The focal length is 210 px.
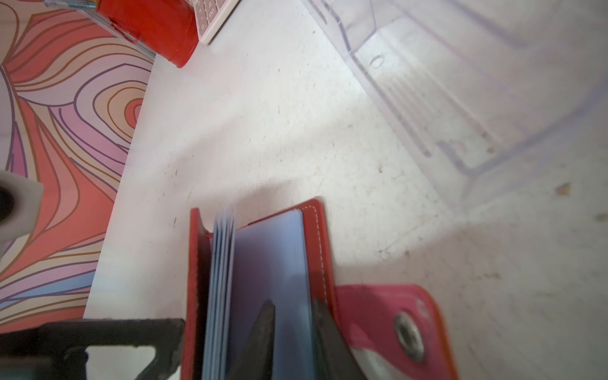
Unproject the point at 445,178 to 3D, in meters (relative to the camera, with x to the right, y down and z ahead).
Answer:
(0.059, -0.004, 0.082)

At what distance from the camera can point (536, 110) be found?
7.0 centimetres

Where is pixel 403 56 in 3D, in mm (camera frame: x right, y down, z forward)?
(56, -62, 106)

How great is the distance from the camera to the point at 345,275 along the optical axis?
0.318 feet

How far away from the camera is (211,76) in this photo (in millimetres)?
268

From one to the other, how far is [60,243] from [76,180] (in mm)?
121

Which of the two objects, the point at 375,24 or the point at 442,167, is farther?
the point at 375,24

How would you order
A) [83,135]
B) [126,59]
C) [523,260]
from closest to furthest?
[523,260] → [83,135] → [126,59]

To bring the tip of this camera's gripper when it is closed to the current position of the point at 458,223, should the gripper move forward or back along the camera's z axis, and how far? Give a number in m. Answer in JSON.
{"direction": "back", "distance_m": 0.018}

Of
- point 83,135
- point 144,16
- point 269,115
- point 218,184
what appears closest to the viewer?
point 269,115

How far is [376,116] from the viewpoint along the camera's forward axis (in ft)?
0.351

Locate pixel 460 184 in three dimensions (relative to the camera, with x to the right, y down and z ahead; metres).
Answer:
(0.062, -0.002, 0.078)

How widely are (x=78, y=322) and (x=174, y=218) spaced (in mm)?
137

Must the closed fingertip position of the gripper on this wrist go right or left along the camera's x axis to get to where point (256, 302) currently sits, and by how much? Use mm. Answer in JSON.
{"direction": "left", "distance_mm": 19}

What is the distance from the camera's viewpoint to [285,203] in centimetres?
13.2

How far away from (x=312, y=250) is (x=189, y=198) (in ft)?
0.545

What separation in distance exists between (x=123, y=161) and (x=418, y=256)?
2.102ft

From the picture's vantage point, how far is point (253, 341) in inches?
2.70

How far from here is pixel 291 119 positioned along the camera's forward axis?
14.9 centimetres

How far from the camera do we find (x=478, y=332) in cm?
6.7

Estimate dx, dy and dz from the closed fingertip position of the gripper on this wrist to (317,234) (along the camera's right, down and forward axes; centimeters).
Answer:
(1.4, -2.9, 1.3)

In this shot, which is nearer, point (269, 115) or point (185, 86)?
point (269, 115)

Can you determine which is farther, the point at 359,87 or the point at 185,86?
the point at 185,86

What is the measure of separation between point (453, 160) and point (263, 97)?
144mm

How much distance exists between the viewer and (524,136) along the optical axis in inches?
2.78

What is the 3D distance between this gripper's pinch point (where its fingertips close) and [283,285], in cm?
1.6

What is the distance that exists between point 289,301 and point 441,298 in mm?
64
